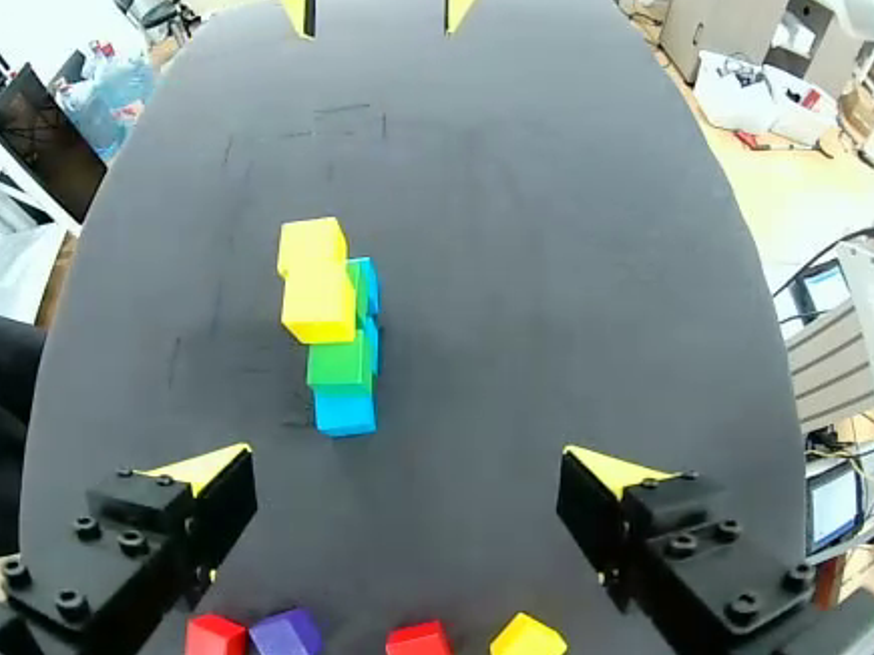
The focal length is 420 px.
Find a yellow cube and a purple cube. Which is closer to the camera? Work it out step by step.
Yellow cube: pixel (316, 240), depth ≈ 21.9 cm
Purple cube: pixel (286, 639), depth ≈ 17.6 cm
Depths: 17.6 < 21.9
Closer to the camera: purple cube
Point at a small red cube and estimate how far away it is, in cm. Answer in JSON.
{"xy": [418, 651], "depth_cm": 17.1}
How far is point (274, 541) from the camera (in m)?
0.230
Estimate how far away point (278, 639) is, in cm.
17.6
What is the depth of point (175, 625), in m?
0.199
